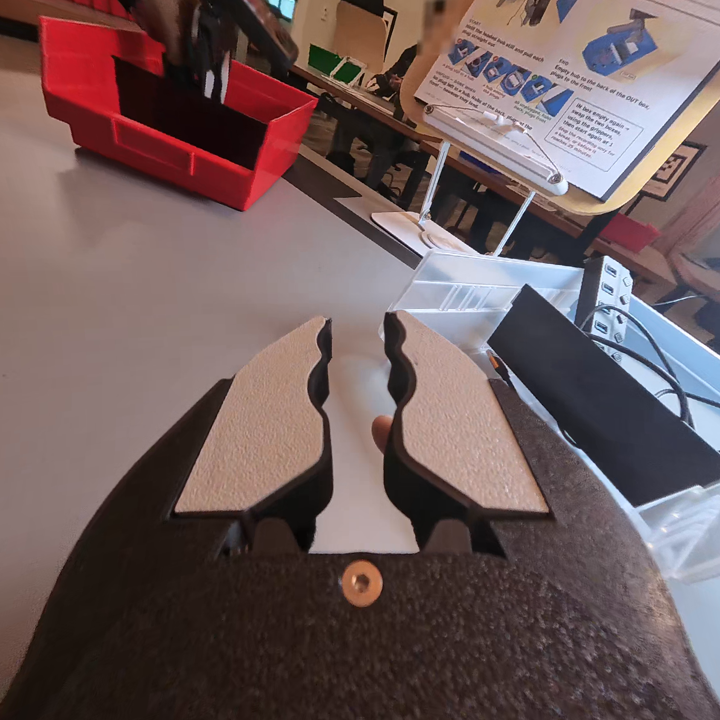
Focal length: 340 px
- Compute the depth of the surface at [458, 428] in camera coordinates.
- 80 mm.
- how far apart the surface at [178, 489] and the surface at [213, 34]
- 498 mm.
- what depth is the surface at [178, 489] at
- 68 mm.
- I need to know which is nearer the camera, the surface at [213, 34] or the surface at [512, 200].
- The surface at [213, 34].
